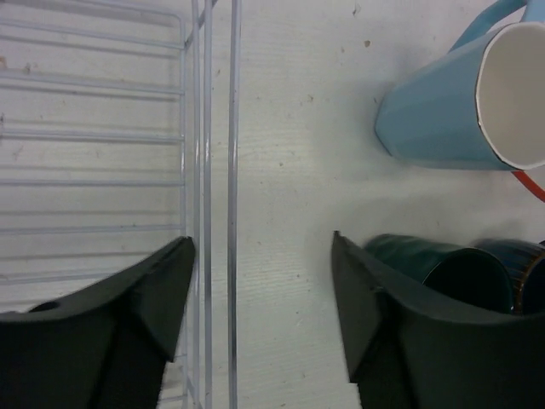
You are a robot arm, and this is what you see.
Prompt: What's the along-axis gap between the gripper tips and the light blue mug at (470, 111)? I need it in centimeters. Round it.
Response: 8 centimeters

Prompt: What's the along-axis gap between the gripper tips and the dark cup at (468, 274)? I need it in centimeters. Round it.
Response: 5 centimeters

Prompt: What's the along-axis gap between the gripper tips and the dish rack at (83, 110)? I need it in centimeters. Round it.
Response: 11 centimeters

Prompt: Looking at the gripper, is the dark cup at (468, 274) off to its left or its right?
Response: Right

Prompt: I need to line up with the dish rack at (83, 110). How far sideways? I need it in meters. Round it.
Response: Left 0.12 meters

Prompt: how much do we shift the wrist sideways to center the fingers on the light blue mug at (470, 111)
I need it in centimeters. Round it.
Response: Right 11 centimeters

